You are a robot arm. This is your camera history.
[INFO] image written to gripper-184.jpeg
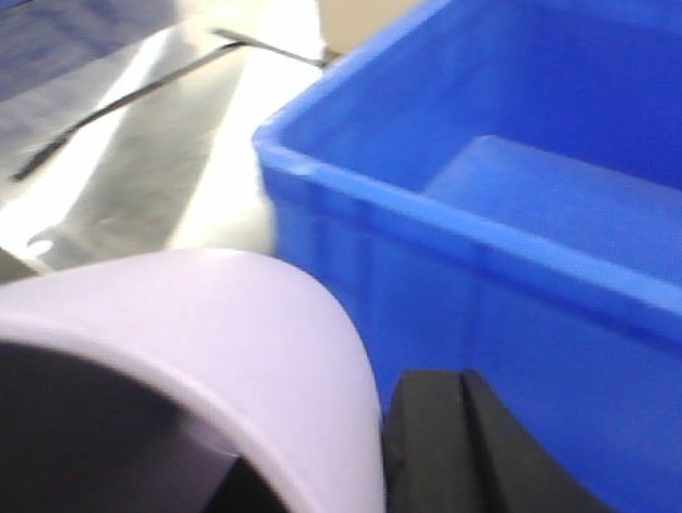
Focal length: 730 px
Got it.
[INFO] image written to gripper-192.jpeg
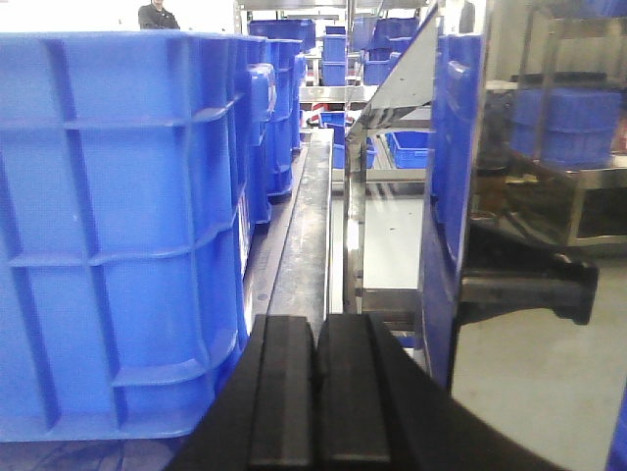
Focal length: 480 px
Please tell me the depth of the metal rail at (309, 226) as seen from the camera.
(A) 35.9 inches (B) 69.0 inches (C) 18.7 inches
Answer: (C)
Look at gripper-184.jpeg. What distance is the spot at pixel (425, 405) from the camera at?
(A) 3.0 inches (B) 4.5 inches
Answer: (B)
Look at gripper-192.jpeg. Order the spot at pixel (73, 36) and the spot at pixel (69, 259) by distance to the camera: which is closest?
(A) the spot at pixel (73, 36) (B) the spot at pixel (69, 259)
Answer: (A)
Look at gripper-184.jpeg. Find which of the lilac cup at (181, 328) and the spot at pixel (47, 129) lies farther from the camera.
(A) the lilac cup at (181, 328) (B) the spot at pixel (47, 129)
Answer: (B)
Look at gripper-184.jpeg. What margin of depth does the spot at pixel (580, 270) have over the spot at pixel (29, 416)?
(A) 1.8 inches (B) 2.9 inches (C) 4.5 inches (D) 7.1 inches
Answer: (D)
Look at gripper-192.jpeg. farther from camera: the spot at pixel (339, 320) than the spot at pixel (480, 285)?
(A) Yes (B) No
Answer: (B)
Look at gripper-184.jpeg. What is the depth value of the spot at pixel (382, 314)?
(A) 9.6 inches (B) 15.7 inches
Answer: (B)
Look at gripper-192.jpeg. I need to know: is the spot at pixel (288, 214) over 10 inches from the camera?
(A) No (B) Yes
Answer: (B)
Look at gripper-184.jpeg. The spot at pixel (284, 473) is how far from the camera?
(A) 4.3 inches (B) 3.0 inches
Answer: (B)
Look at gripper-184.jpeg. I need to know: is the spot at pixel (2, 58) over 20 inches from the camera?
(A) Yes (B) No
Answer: (A)
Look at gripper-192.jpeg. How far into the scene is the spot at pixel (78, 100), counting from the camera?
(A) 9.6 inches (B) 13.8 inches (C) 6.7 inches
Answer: (C)
